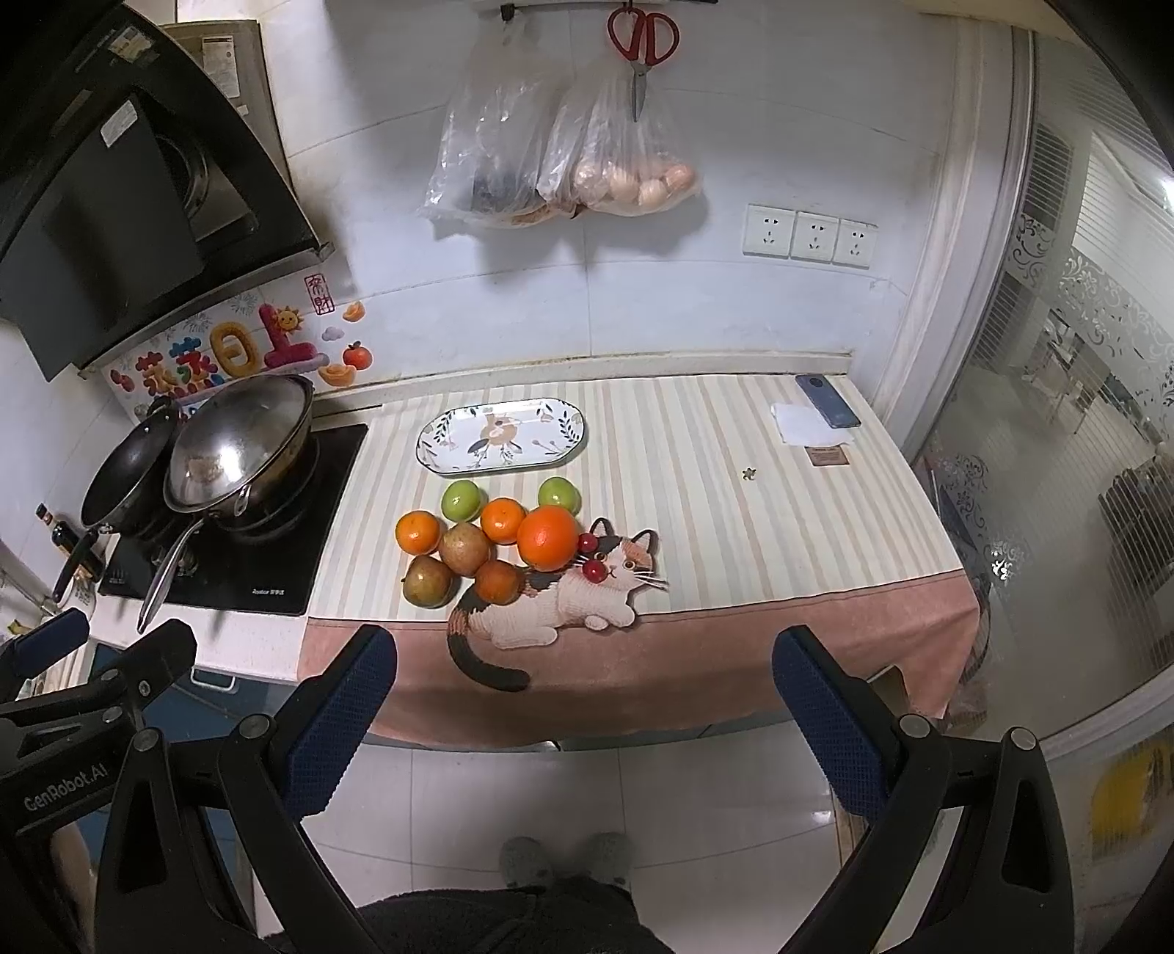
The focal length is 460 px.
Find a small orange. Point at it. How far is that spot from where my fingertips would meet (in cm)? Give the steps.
Where the fingertips would meet: at (587, 624), depth ≈ 12.9 cm
Small orange: at (503, 514), depth ≈ 59.3 cm
Ahead = object depth - fingertip depth = 59.3 - 12.9 = 46.4 cm
Right of the fingertips ≈ -10.6 cm
Down from the fingertips ≈ -1.6 cm
Total distance = √(ahead² + right² + down²) = √(46.4² + (-10.6)² + (-1.6)²) = 47.6 cm
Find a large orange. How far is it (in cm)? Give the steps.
Location: (548, 534)
Opposite edges: (542, 571), (552, 505)
Size in the image = √((552 - 542)² + (571 - 505)²) = 67 px
Actual size ≈ 8.3 cm
Depth = focal length · actual size / size in the image = 460 · 8.3 / 67 = 57.0 cm
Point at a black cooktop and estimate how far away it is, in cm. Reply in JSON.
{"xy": [266, 571], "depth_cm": 59.2}
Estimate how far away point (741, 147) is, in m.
0.502
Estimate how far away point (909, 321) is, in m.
0.637
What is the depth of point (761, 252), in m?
0.647
